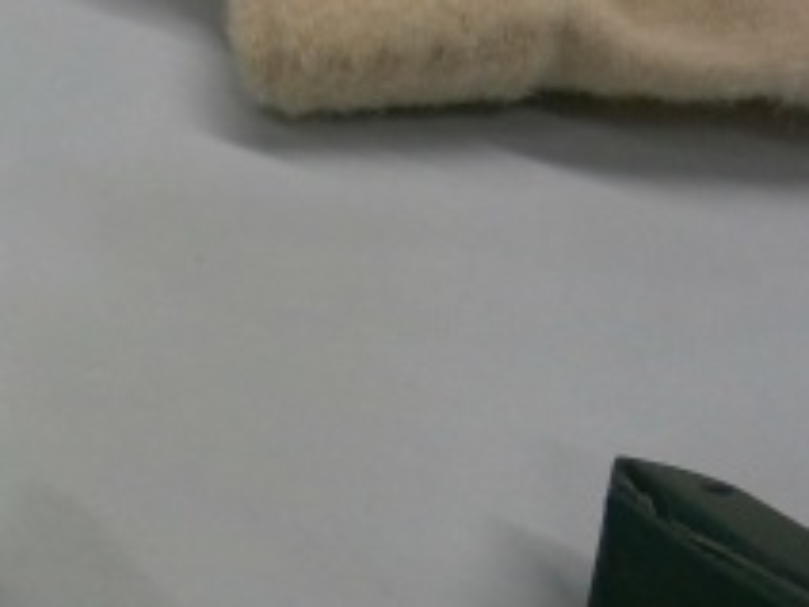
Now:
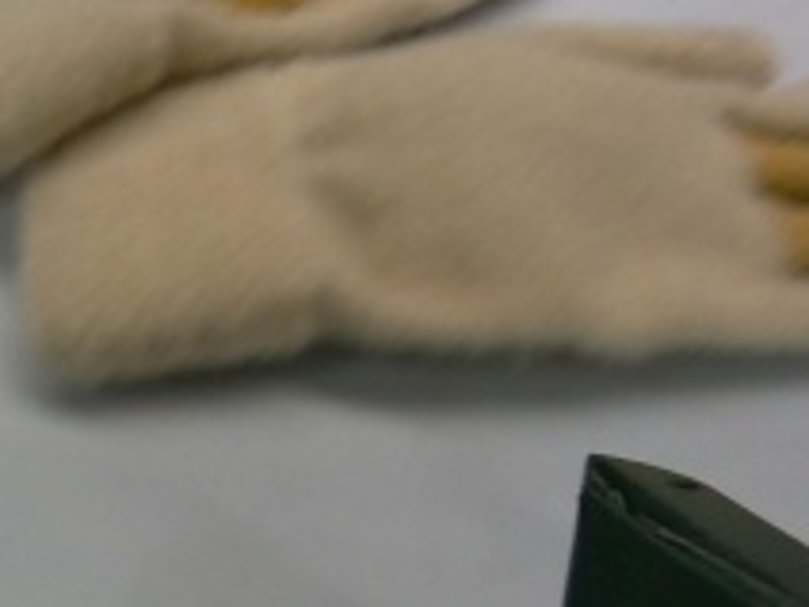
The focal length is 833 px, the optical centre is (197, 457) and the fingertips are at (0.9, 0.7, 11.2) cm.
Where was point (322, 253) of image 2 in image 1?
out of view
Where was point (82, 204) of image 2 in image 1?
out of view
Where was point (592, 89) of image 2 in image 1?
out of view
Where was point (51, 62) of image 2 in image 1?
out of view
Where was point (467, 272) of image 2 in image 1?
[726, 10]
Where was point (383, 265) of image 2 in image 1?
out of view
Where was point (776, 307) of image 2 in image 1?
out of view
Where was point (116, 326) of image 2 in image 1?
[343, 34]
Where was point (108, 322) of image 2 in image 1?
[336, 28]
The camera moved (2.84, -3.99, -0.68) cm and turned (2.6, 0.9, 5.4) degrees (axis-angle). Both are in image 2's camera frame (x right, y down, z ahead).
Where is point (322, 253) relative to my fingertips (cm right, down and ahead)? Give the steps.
Same point in image 1: out of view, so can't triangulate
Estimated depth ≈ 14.1 cm
Right of the camera = (x − centre x) × depth / focal length = (322 − 197) × 14.1 / 833 = 2.1 cm
Down from the camera = (y − centre y) × depth / focal length = (253 − 457) × 14.1 / 833 = -3.5 cm
Offset = (right, down, depth) − fingertips = (2.1, -3.5, 14.1) − (0.9, 0.7, 11.2) = (1.2, -4.2, 2.9) cm
Is that point where the fingertips would close? no
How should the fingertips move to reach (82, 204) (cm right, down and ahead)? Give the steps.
Same point in image 1: out of view, so can't triangulate
Estimated depth ≈ 15.0 cm
Right of the camera = (x − centre x) × depth / focal length = (82 − 197) × 15.0 / 833 = -2.1 cm
Down from the camera = (y − centre y) × depth / focal length = (204 − 457) × 15.0 / 833 = -4.6 cm
Offset = (right, down, depth) − fingertips = (-2.1, -4.6, 15.0) − (0.9, 0.7, 11.2) = (-3.0, -5.3, 3.8) cm
Is that point where the fingertips would close? no
